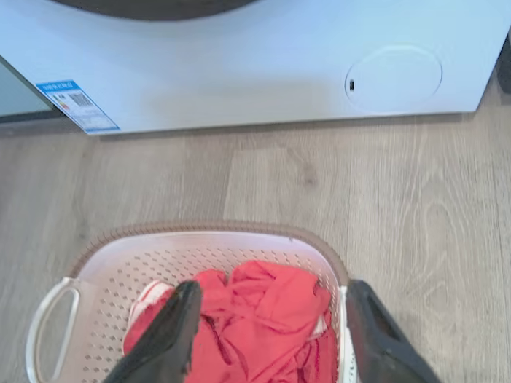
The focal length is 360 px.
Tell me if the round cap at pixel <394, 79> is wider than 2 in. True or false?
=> True.
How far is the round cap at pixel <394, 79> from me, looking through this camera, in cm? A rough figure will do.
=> 43
